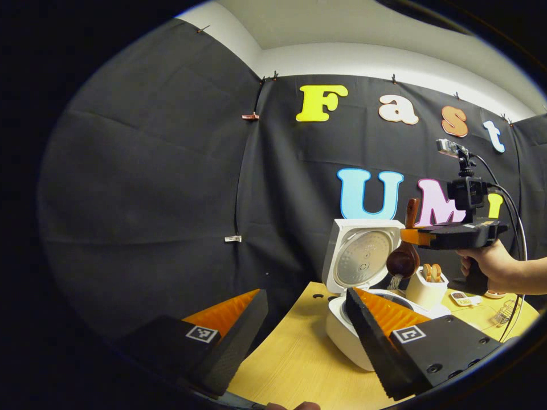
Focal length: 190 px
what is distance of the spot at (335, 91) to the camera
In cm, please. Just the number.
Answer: 82
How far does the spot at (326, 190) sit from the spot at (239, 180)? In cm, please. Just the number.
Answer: 46
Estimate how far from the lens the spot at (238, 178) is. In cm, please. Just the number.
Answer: 94
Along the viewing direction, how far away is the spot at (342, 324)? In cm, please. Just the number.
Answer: 31
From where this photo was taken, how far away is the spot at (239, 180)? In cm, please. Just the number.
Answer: 95
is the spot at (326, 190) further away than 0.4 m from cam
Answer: Yes.
